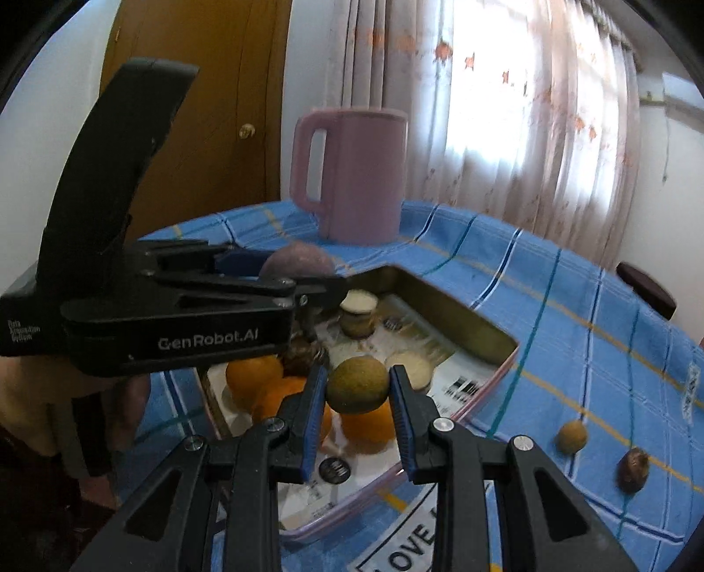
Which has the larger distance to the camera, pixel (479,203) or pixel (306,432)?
pixel (479,203)
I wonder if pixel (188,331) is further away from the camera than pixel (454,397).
no
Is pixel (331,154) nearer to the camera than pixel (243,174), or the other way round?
pixel (331,154)
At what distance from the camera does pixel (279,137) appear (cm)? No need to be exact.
88
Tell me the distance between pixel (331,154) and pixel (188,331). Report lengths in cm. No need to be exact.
37
